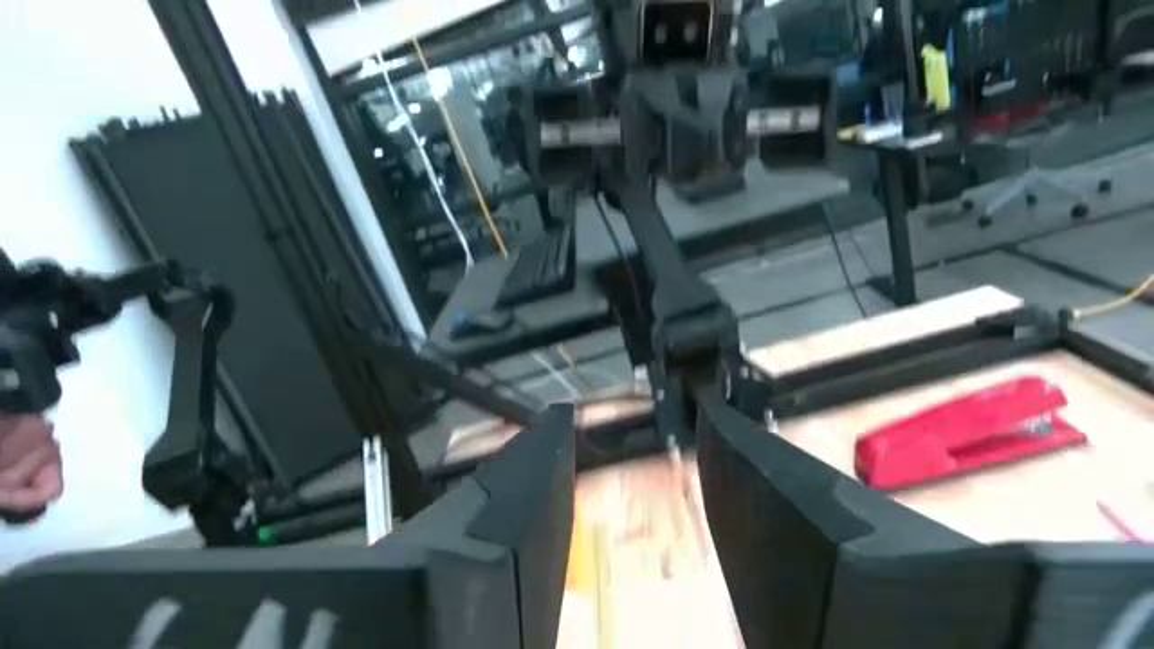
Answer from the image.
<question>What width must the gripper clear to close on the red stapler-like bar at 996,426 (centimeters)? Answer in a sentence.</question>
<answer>For the red stapler-like bar at 996,426, the width is 5.8 centimeters.</answer>
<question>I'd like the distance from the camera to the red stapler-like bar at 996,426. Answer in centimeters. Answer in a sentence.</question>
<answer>Along the camera's viewing axis, the red stapler-like bar at 996,426 is 47.6 centimeters out.</answer>
